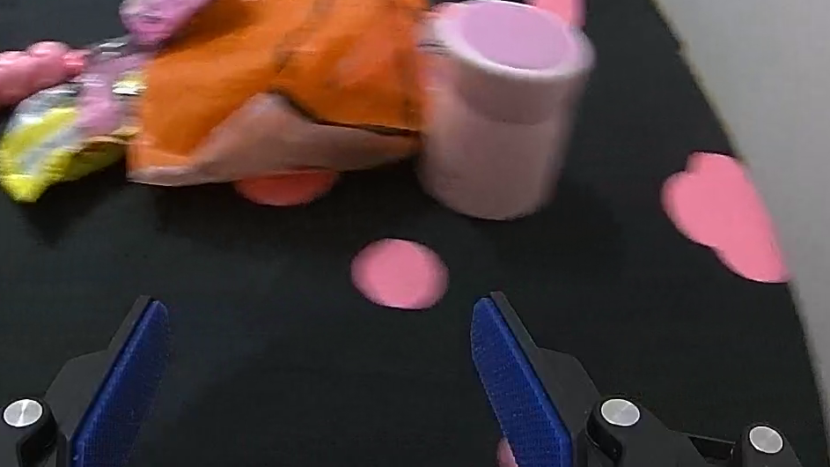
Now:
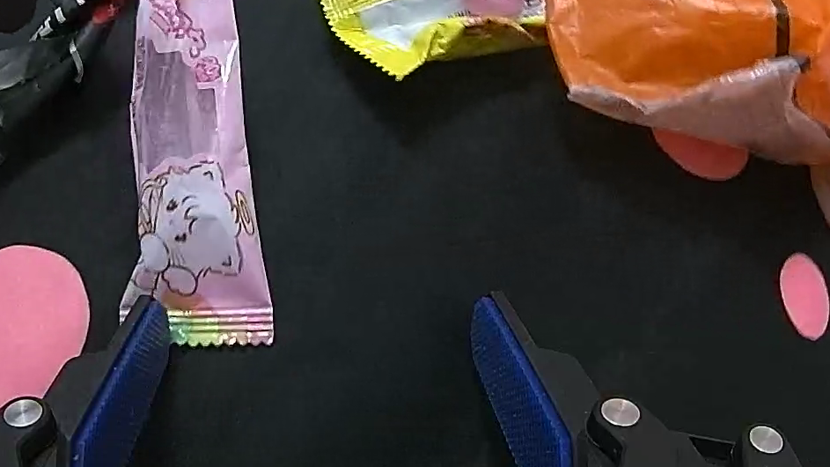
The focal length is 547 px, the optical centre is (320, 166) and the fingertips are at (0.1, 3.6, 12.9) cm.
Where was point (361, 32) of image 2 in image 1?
[16, 175]
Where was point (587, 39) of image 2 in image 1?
[155, 131]
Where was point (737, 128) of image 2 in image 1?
[272, 159]
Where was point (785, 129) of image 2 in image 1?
[307, 145]
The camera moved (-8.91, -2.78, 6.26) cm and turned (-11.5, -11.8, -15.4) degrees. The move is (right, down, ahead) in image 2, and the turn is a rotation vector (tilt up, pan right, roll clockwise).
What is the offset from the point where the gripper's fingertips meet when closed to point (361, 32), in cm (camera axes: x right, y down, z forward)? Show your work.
Match in image 1: (16, 175)
Lens distortion: too large to triangulate
Depth ≈ 16.8 cm
Right of the camera = (x - centre x) * depth / focal length = (361 - 320) * 16.8 / 547 = 1.3 cm
Down from the camera = (y - centre y) * depth / focal length = (32 - 166) * 16.8 / 547 = -4.1 cm
Offset = (right, down, depth) - fingertips = (1.3, -4.1, 16.8) - (0.1, 3.6, 12.9) = (1.2, -7.7, 3.9) cm
If I closed now, would that point be between the fingertips? no
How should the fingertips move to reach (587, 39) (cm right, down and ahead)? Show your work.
Match in image 1: (155, 131)
Lens distortion: too large to triangulate
Depth ≈ 14.5 cm
Right of the camera ≈ 7.9 cm
Down from the camera ≈ -3.8 cm
Offset = (right, down, depth) - fingertips = (7.9, -3.8, 14.5) - (0.1, 3.6, 12.9) = (7.8, -7.4, 1.6) cm
If I closed now, would that point be between the fingertips? no
